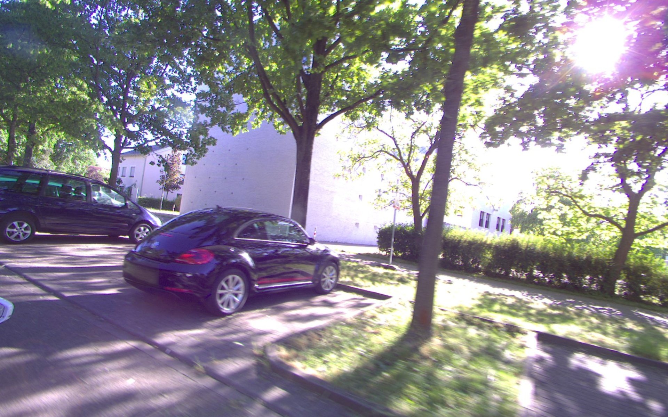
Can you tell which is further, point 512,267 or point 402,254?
point 402,254

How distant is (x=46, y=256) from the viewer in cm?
710

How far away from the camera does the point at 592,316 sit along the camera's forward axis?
27.9ft

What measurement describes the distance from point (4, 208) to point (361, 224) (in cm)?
2285

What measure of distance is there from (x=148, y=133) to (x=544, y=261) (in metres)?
22.2

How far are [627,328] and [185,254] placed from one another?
8.72 metres

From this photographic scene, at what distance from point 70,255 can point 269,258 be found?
5254mm

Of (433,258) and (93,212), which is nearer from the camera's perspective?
(433,258)

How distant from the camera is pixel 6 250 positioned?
730 centimetres

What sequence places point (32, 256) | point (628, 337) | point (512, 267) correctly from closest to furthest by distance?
point (628, 337)
point (32, 256)
point (512, 267)

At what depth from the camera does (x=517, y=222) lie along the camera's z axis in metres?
45.6

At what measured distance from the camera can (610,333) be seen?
21.7ft

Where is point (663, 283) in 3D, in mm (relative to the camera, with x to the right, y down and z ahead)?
(12040, 2302, 12612)

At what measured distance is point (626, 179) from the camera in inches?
491

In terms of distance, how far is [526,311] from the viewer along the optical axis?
782 centimetres

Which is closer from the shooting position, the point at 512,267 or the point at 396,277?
the point at 396,277

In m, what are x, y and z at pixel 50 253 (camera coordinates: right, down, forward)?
(-6.18, 0.74, 7.45)

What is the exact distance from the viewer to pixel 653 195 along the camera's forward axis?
12.8 m

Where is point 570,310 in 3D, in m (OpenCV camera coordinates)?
(6.03, 2.29, 8.82)

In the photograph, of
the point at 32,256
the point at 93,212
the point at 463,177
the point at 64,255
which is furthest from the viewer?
the point at 463,177

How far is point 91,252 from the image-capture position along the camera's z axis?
27.0 feet

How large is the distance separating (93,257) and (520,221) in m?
48.6

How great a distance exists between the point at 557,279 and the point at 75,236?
17.4 meters
